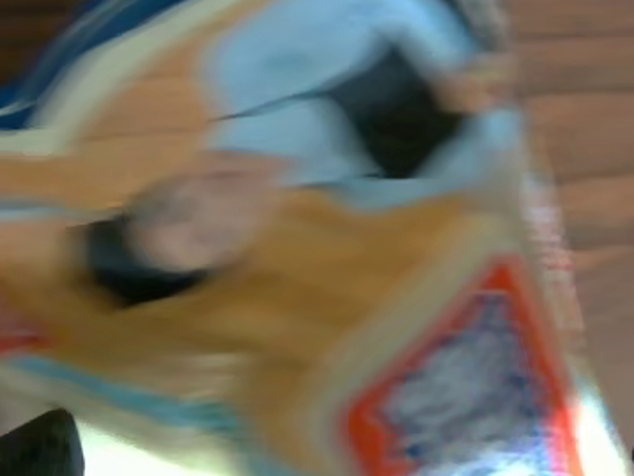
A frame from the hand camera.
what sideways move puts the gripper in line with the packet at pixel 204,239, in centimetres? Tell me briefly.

Roughly 3.0 cm left.

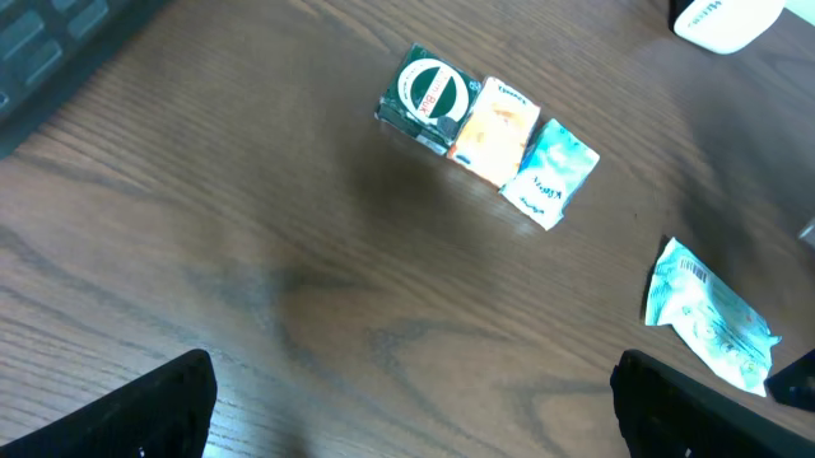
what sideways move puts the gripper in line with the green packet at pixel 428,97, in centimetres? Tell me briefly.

Roughly 1.4 cm right.

